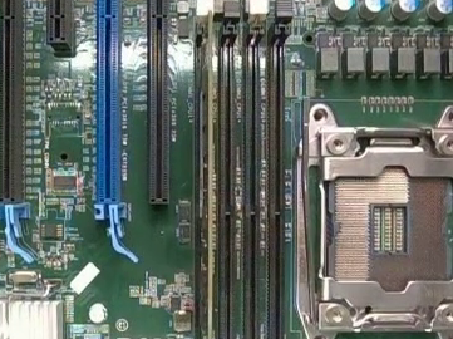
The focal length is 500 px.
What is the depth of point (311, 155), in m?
0.21
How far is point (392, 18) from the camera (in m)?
0.21
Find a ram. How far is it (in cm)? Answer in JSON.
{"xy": [205, 180], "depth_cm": 20.8}
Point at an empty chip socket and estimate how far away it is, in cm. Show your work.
Pixel: (389, 222)
Edges: (387, 128), (387, 330)
Apparent size = 330 − 128 = 202 px
True size ≈ 8.4 cm
Depth = focal length × true size ÷ apparent size = 500 × 8.4 ÷ 202 = 20.8 cm
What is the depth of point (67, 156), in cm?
21.1
